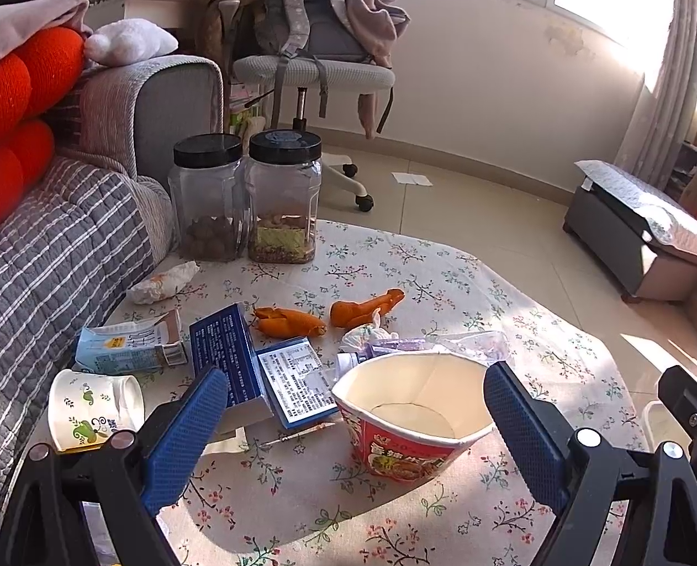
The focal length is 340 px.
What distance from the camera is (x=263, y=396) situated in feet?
0.79

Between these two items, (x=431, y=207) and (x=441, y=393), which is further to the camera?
(x=431, y=207)

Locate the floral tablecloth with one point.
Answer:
(363,535)

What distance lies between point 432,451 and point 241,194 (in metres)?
0.37

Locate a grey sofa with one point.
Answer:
[31,265]

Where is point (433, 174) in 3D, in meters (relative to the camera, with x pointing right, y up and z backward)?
(0.426, 0.545, -1.622)

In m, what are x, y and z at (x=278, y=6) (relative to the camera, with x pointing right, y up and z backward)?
(-0.234, 0.891, -0.814)

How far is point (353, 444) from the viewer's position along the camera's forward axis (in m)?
0.26

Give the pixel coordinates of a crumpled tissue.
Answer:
(164, 281)

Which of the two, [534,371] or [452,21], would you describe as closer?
[534,371]

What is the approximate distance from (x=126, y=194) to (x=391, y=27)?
93.8 cm

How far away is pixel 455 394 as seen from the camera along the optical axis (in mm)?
277

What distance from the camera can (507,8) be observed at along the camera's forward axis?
115.2 cm

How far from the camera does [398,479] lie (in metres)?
0.25

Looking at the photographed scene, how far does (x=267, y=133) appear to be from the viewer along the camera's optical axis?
420mm

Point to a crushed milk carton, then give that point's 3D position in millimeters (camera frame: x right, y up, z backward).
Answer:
(128, 345), at (-217, -62, -281)

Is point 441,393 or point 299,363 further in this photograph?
point 299,363

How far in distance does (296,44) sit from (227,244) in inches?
28.00

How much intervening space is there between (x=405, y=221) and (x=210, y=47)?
0.91 metres

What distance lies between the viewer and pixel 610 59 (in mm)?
1116

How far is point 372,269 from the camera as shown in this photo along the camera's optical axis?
0.48m

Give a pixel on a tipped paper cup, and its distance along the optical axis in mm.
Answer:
(92, 408), 204 mm

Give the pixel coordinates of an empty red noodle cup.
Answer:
(415, 422)
